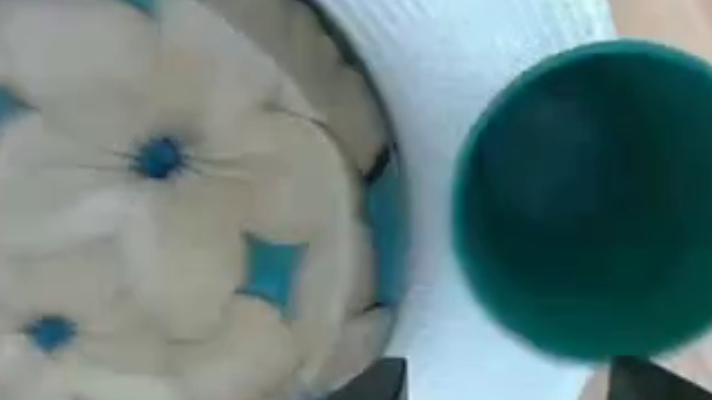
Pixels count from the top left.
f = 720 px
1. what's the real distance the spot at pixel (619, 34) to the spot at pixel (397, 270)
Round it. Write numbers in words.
Five inches
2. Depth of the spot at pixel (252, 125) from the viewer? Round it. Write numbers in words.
Ten inches
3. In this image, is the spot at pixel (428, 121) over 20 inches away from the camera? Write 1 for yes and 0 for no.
0
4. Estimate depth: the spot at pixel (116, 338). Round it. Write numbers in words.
Eleven inches
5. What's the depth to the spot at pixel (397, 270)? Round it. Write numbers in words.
Ten inches
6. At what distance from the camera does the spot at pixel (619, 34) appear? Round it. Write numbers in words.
Ten inches
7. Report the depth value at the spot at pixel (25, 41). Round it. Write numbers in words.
Ten inches
